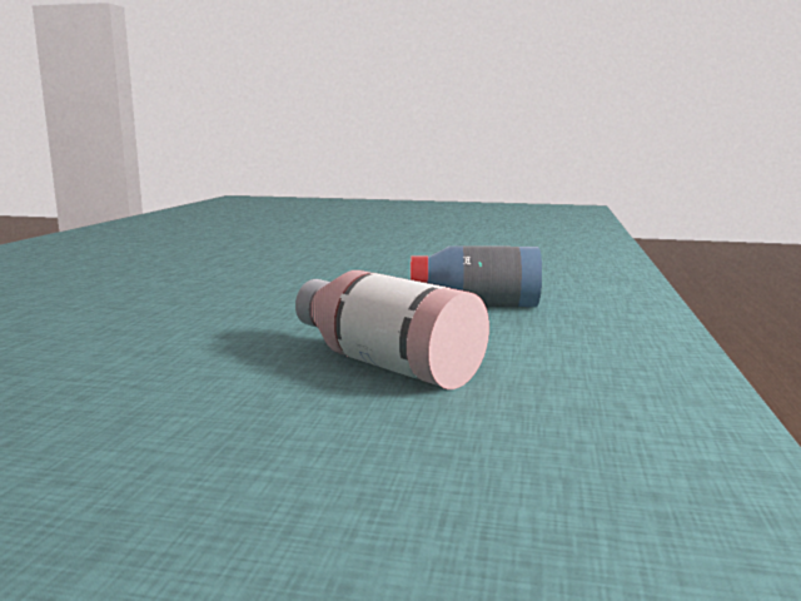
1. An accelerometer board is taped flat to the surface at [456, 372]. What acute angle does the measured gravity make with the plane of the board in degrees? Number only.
0
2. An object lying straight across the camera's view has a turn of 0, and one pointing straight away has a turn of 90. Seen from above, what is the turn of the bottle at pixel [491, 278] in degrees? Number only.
2
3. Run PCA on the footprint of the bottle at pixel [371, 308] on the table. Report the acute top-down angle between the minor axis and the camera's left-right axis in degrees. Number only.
48
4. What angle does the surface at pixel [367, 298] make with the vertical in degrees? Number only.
44
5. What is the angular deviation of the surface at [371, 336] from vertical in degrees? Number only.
0
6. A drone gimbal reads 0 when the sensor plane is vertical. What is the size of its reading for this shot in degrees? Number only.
15
